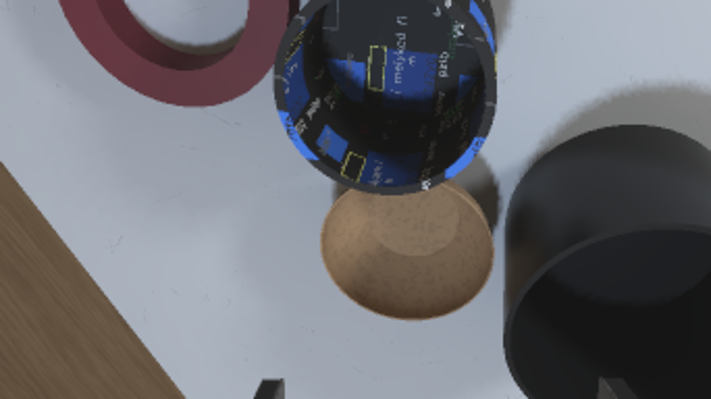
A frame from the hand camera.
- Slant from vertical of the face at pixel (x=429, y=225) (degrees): 90
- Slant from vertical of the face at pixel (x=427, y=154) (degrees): 1
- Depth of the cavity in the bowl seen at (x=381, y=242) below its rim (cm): 4
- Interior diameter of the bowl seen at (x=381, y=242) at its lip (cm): 9
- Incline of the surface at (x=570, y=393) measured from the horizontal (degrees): 90
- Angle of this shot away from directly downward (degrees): 32
